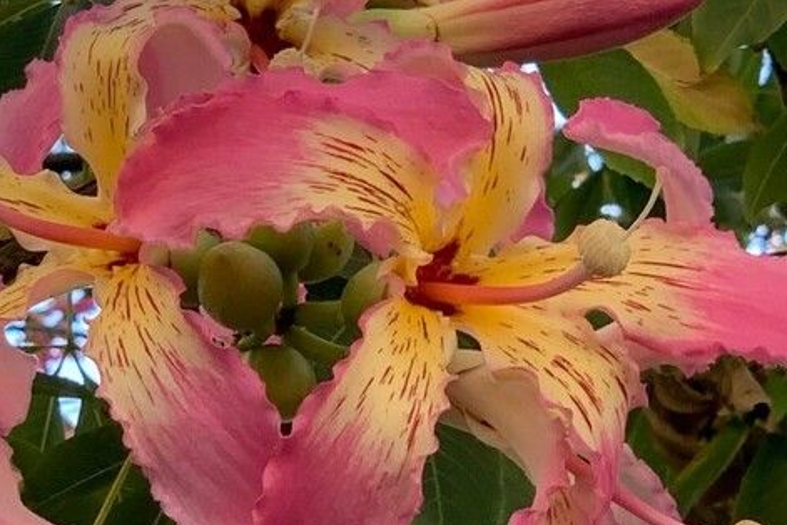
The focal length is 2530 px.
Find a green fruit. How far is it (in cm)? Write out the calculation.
Position in the image: (239, 286)
Edges: (213, 248), (269, 331)
Span in the image = √((269 − 213)² + (331 − 248)²) = 100 px
Actual span ≈ 2.2 cm
Depth = focal length × actual span / span in the image = 2530 × 2.2 / 100 = 55.7 cm
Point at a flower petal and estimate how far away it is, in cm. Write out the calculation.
Position in the image: (308, 161)
Edges: (121, 178), (485, 137)
Span in the image = √((485 − 121)² + (178 − 137)²) = 366 px
Actual span ≈ 7.1 cm
Depth = focal length × actual span / span in the image = 2530 × 7.1 / 366 = 49.1 cm
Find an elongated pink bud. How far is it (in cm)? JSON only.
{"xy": [557, 12], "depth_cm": 53.7}
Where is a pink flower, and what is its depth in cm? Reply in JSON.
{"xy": [79, 248], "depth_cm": 53.1}
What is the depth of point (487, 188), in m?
0.535
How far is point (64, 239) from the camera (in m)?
0.524
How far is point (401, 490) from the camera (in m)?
0.478
